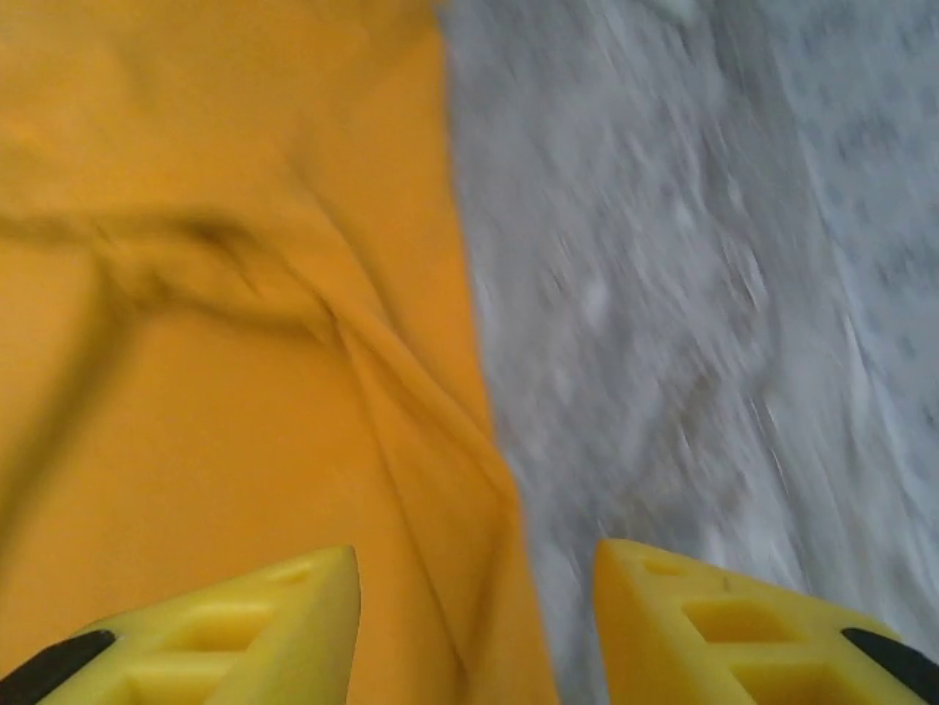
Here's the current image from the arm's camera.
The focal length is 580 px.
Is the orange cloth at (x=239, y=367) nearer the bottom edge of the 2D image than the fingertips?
no
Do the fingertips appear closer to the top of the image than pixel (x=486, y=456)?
no
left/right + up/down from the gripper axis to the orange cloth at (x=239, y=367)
left by 84mm, down by 21mm
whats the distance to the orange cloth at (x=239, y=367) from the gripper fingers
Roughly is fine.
145mm
